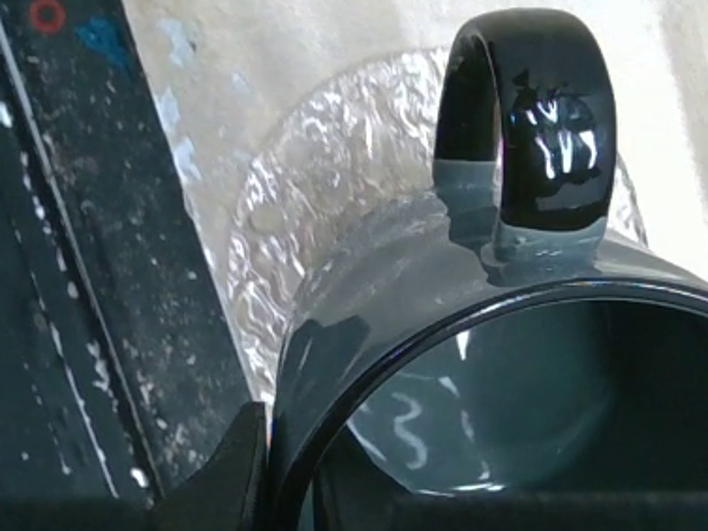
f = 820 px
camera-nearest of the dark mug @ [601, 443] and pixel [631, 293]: Pixel [631, 293].
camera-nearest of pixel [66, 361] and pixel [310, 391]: Pixel [310, 391].
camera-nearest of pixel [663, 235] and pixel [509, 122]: Pixel [509, 122].
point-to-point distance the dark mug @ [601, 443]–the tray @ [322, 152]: 10.4 cm.
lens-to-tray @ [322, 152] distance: 22.3 cm.
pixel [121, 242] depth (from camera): 22.6 cm.
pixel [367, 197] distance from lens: 22.7 cm.
